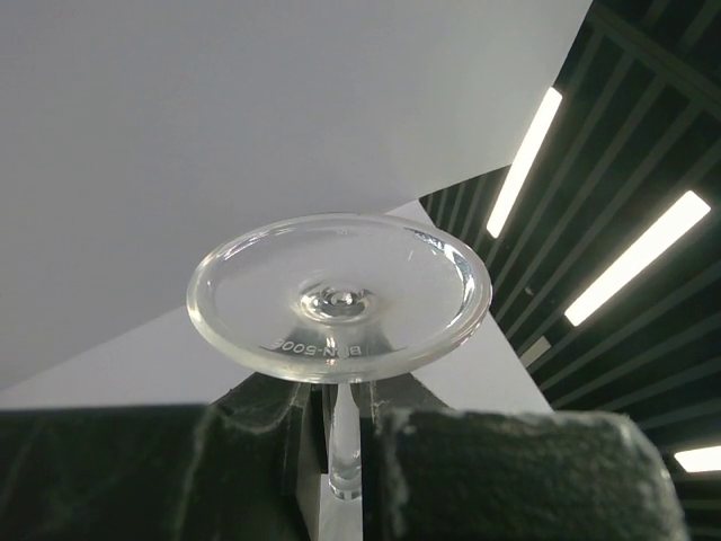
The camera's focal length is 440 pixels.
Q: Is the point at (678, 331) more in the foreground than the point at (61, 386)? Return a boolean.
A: false
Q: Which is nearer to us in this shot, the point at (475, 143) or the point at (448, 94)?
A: the point at (448, 94)
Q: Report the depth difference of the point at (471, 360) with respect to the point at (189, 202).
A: about 19.3 centimeters
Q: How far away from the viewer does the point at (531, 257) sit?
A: about 270.9 centimeters
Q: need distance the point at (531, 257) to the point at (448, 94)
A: about 217.3 centimeters
